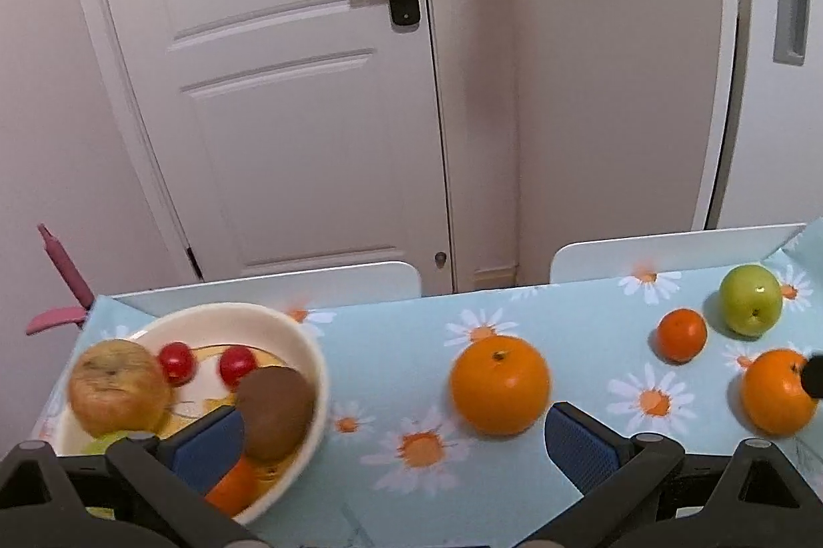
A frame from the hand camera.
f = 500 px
Query: To tow the kiwi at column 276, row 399 toward the nearer side edge of the picture, do you pull it left?
Result: yes
Query: Which edge should a side-to-side scan start from, right or left, if the tangerine at column 499, row 381 is meant to come after the kiwi?
Result: left
